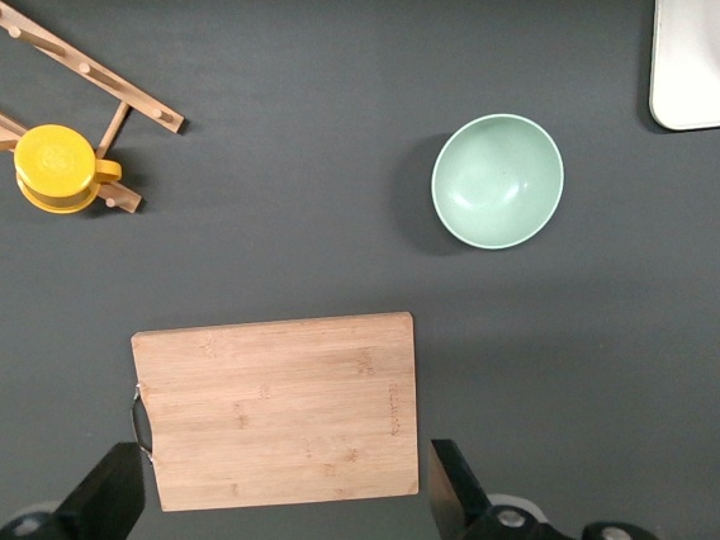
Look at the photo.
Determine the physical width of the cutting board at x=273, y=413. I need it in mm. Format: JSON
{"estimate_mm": 325}
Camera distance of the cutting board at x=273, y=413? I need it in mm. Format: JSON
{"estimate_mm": 595}
